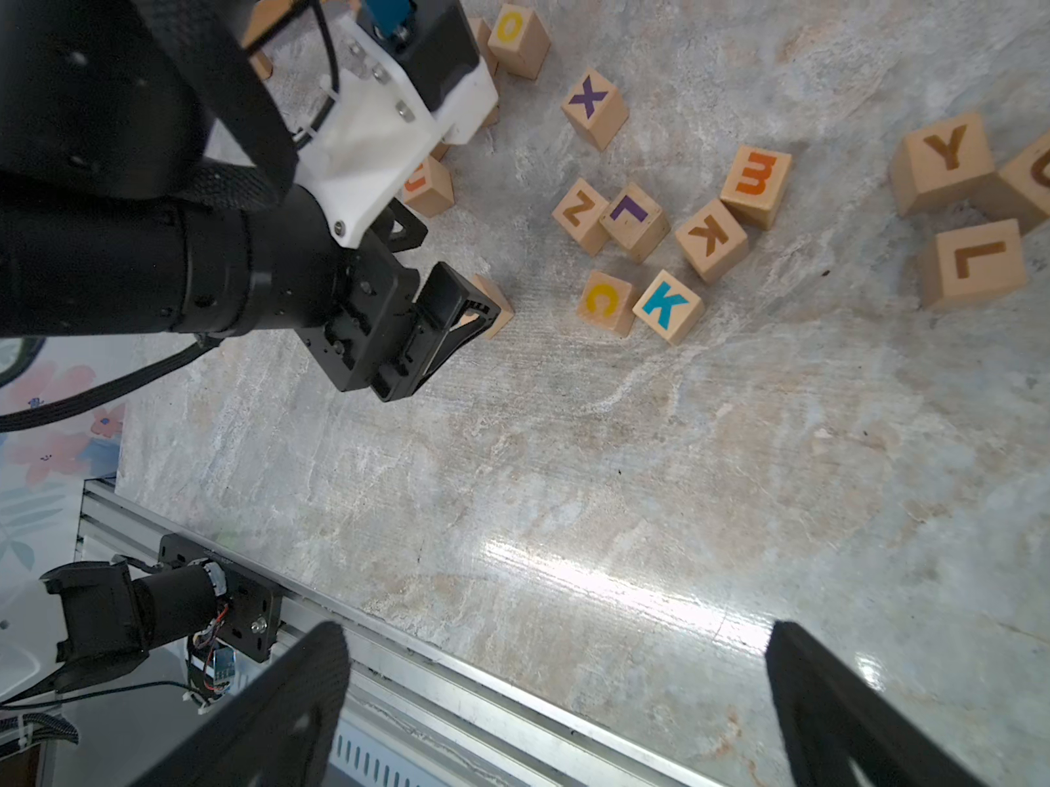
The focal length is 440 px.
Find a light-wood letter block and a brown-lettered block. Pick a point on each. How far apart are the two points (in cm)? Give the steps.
Light-wood letter block: pixel (520, 39), depth ≈ 31.4 cm
Brown-lettered block: pixel (970, 260), depth ≈ 20.7 cm
Difference in the image plane ≈ 28.4 cm
Depth difference = 31.4 - 20.7 = 10.7 cm
Straight-line distance = √(difference in the image plane² + depth difference²) = √(28.4² + 10.7²) = 30.3 cm
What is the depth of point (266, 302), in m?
0.170
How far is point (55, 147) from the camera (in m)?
0.101
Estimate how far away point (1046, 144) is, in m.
0.198
